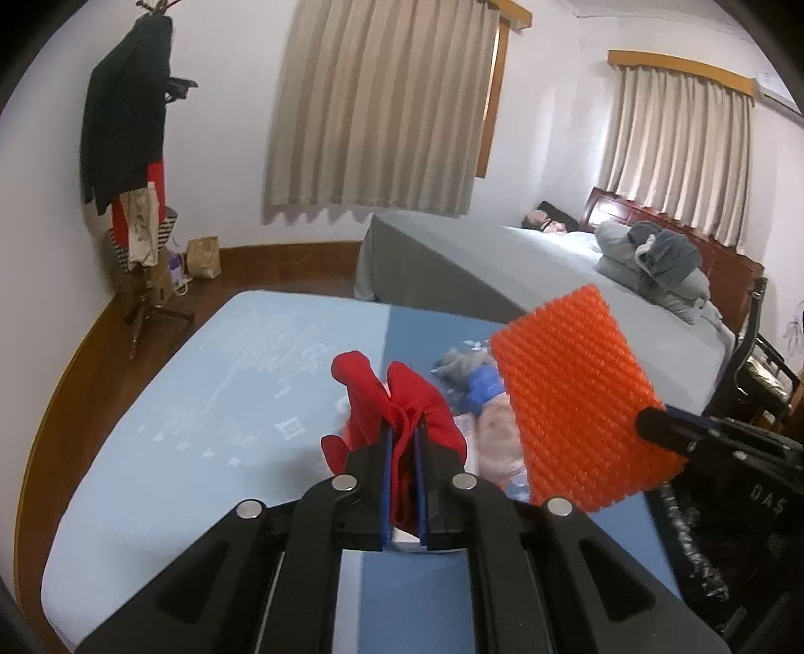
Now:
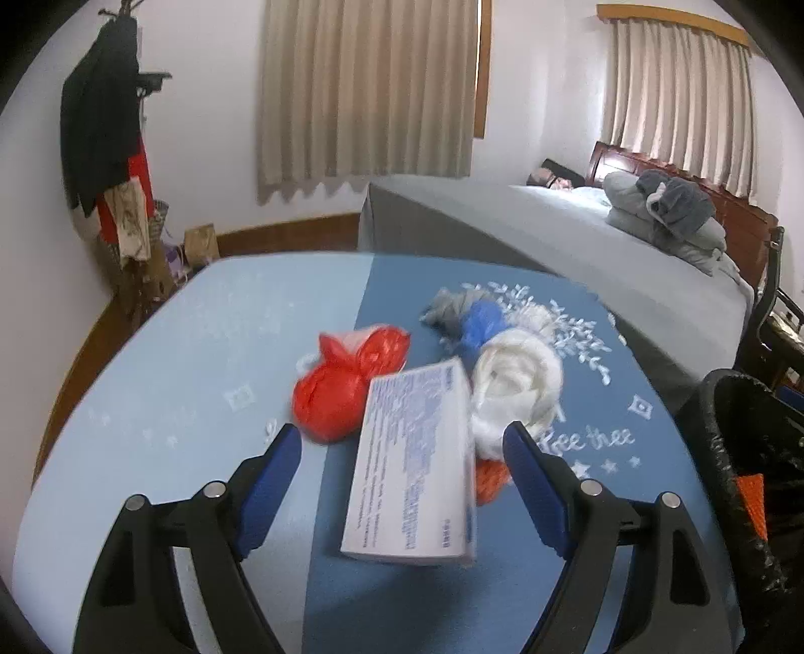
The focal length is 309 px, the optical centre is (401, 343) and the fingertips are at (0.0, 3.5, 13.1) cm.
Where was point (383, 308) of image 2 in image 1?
[401, 358]
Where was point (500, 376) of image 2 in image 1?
[497, 426]
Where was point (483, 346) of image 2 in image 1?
[485, 403]
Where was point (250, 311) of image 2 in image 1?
[286, 350]
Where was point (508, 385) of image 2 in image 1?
[502, 432]
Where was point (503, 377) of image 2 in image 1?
[499, 427]
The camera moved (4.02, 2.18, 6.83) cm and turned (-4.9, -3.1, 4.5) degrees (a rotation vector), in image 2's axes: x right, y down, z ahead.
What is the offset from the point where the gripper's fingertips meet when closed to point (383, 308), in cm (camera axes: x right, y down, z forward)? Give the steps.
Match in image 1: (401, 358)
Lens distortion: small
Corrected for the turn = (401, 358) rotated by (4.9, 3.1, -4.5) degrees = (418, 331)
Disparity in x = 418 − 383 = 35 px
Pixels from centre = 418 − 401 = 17 px
Depth = (focal length × move right − pixels from centre × move ahead) ÷ disparity = (309 × 4.02 − 17 × 6.83) ÷ 35 = (1242.18 − 116.11) ÷ 35 = 1126.07 ÷ 35 = 32.2 cm
Right of the camera = (x − centre x) × depth ÷ focal length = (383 − 401) × 32.2 ÷ 309 = -1.9 cm
Down from the camera = (y − centre y) × depth ÷ focal length = (308 − 343) × 32.2 ÷ 309 = -3.6 cm
Offset = (right, down, depth) − fingertips = (-1.9, -3.6, 32.2) − (0.0, 3.5, 13.1) = (-1.9, -7.1, 19.1) cm
Would closing now pinch that exact spot? no
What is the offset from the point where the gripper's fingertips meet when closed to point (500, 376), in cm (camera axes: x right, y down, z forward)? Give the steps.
Match in image 1: (497, 426)
Lens distortion: too large to triangulate
Estimated depth ≈ 17.1 cm
Right of the camera ≈ 5.7 cm
Down from the camera ≈ 1.9 cm
Offset = (right, down, depth) − fingertips = (5.7, 1.9, 17.1) − (0.0, 3.5, 13.1) = (5.7, -1.6, 4.0) cm
Would closing now pinch that exact spot? no
